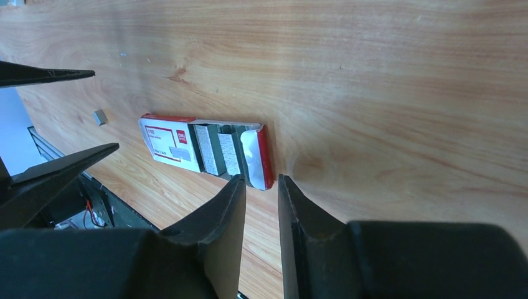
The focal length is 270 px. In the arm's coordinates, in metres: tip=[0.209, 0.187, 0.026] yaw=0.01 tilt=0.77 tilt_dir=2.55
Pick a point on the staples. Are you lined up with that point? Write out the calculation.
Staples: at (227, 152)
Where the gripper would land, going straight down: (258, 175)
Gap right in the picture ≈ -0.026 m
Gap up in the picture ≈ 0.005 m
Picture right, in the arm's axes = (cos(yaw), sin(yaw)) = (cos(0.01), sin(0.01)) = (1.000, 0.010)
Picture up, in the arm's axes = (-sin(yaw), cos(yaw)) = (-0.010, 1.000)
Move = gap right × picture right + gap up × picture up = -0.026 × (1.000, 0.010) + 0.005 × (-0.010, 1.000) = (-0.026, 0.005) m
New position = tip + move = (0.209, 0.187) + (-0.026, 0.005) = (0.183, 0.192) m
Distance to move = √((-0.026)² + 0.005²) = 0.026 m
Lined up (within 0.02 m)? 0.026 ≥ 0.02, so no
